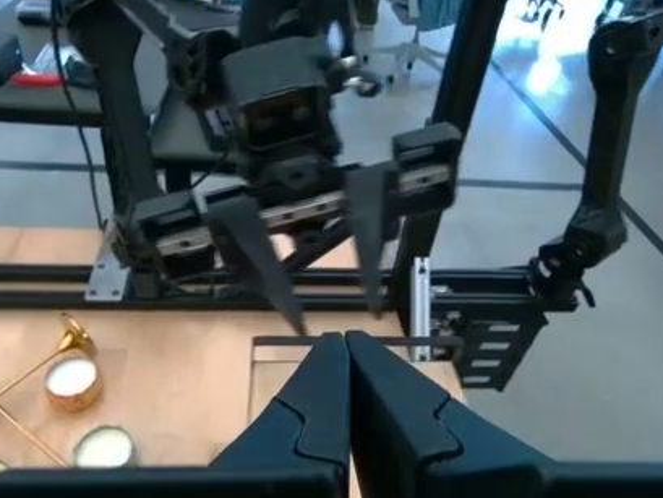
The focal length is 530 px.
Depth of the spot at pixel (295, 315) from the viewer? Estimated at 25 centimetres.
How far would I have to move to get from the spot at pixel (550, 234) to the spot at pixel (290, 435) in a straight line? Somewhere around 269 centimetres.
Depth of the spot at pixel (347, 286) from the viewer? The spot at pixel (347, 286) sits about 80 centimetres away.
